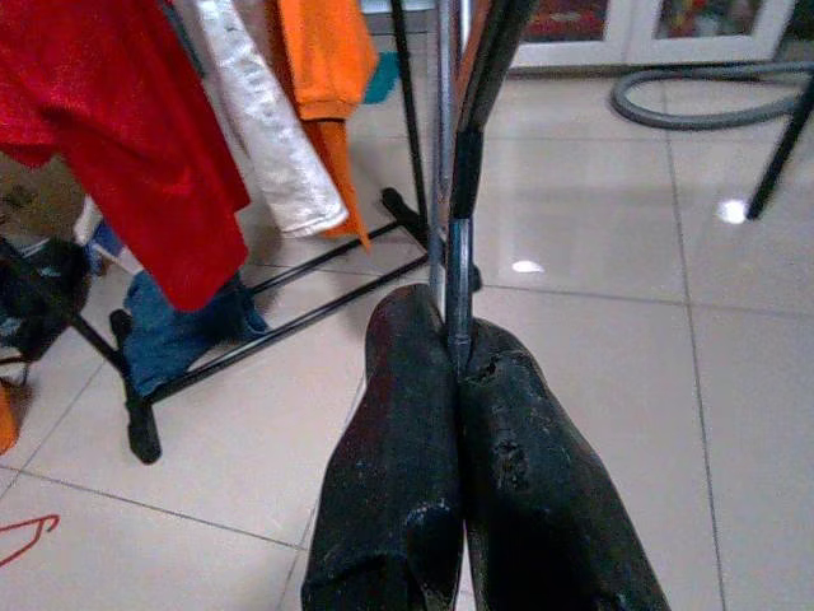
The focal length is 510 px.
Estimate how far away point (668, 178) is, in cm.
111.0
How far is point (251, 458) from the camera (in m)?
0.83
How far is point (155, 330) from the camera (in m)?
0.97
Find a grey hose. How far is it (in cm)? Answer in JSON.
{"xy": [631, 111], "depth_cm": 126.7}
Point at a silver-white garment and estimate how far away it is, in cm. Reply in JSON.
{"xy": [300, 194], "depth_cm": 60.2}
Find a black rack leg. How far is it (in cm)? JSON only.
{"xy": [801, 115], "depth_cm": 84.3}
